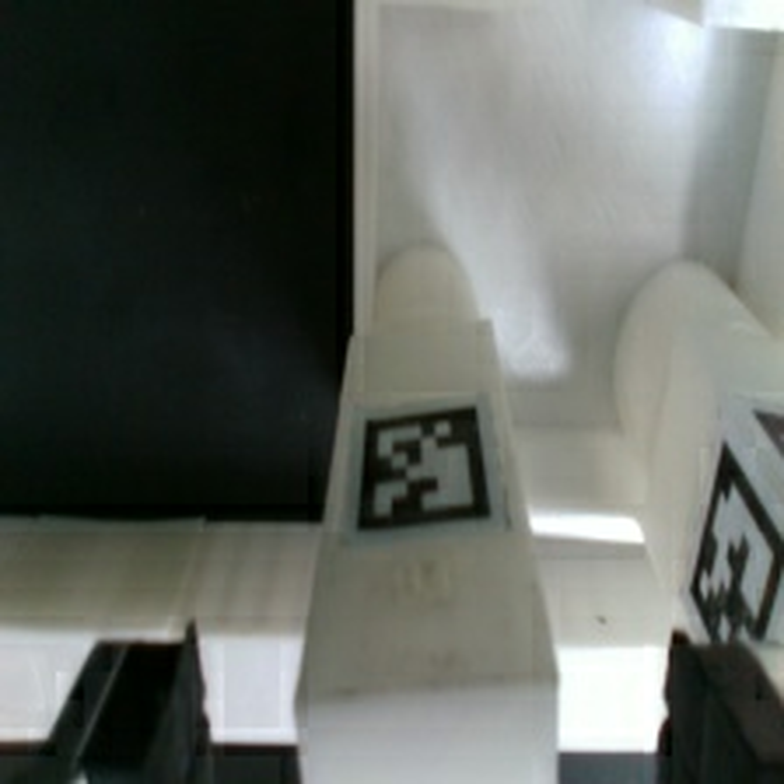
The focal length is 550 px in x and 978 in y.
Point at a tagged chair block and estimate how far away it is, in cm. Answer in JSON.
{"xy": [428, 491], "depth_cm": 8.7}
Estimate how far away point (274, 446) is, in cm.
16.0
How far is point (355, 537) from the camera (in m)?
0.082
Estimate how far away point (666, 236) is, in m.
0.145
